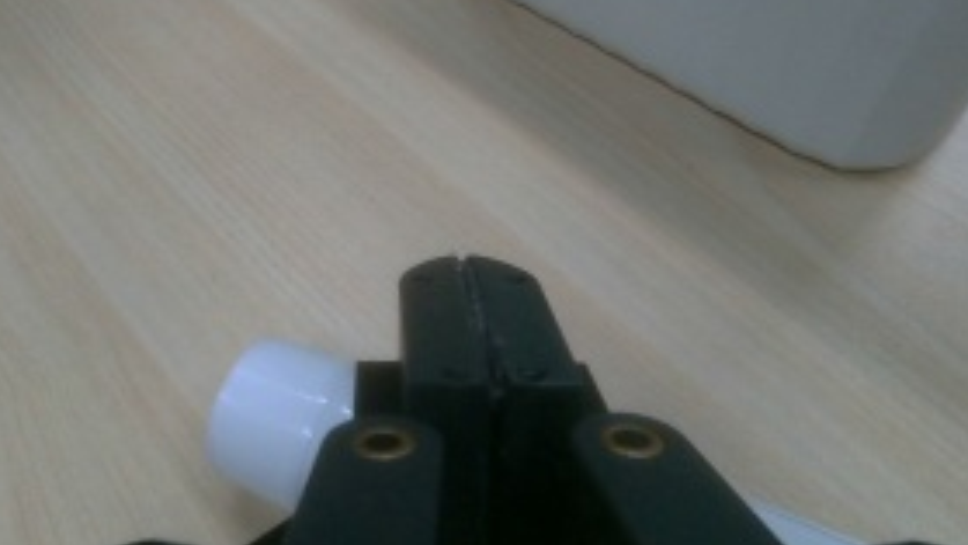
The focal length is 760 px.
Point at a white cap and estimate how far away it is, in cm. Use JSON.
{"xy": [286, 393], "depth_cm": 12.7}
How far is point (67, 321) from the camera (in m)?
0.173
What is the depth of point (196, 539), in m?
0.145
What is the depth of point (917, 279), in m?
0.166
